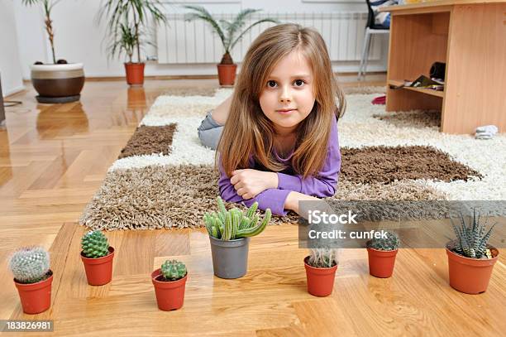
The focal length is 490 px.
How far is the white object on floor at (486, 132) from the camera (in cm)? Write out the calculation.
Opposite edges: (474, 134), (498, 130)
True span ≈ 10.1 cm
Span in pixels = √((498 - 474)² + (134 - 130)²) = 24 px
Distance from the camera = focal length × true span / span in pixels = 490 × 10.1 / 24 = 206.2 cm
